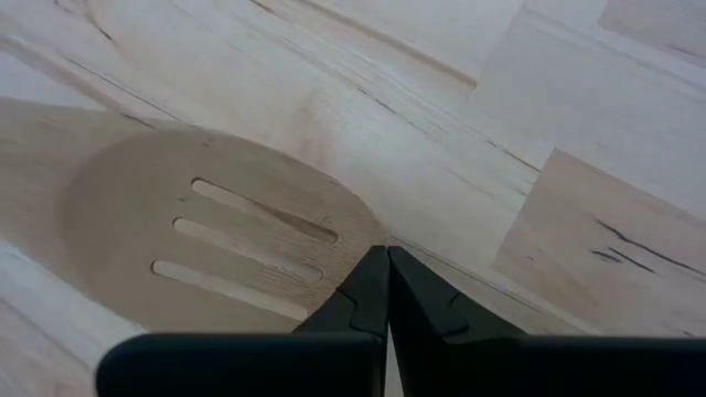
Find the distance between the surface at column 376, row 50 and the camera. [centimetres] ~12.3 cm
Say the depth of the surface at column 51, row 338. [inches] ~4.9 in
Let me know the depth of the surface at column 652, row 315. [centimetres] ~10.3 cm
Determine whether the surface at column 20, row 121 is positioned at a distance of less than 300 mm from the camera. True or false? true
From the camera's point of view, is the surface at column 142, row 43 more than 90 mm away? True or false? true
